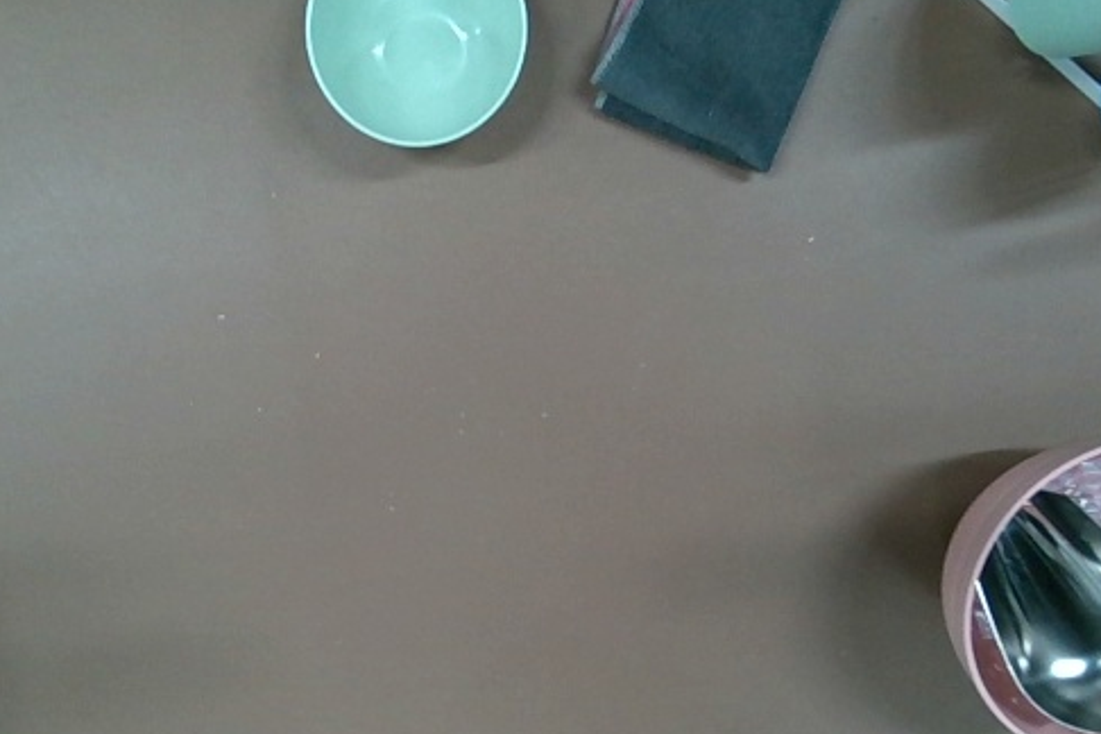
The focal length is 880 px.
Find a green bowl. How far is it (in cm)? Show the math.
Pixel: (415, 28)
Edges: (304, 32), (526, 32)
Size in the image = 526 - 304 = 222 px
Actual size ≈ 12.1 cm
Depth = focal length · actual size / size in the image = 880 · 12.1 / 222 = 48.0 cm
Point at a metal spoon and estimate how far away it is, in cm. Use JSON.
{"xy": [1093, 642], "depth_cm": 51.2}
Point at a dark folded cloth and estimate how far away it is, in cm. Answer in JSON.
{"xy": [730, 30], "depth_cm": 50.0}
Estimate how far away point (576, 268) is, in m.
0.549
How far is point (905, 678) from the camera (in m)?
0.601
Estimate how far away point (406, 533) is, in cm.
58.9
